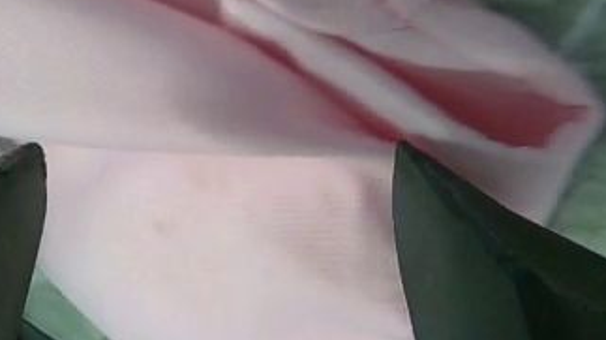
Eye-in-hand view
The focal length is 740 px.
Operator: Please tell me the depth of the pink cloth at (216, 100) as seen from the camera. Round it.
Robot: 16 centimeters
